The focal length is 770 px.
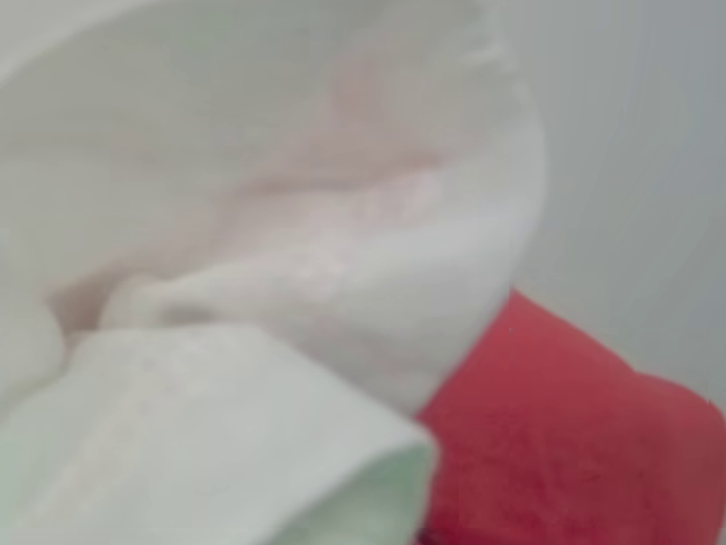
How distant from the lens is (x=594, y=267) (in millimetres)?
536

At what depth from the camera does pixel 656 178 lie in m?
0.52

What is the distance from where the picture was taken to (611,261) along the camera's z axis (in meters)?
0.54

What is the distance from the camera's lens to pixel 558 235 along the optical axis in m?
0.52

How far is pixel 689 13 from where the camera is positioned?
46.7 cm

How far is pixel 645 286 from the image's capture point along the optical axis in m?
0.55

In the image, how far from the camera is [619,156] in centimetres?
49.9
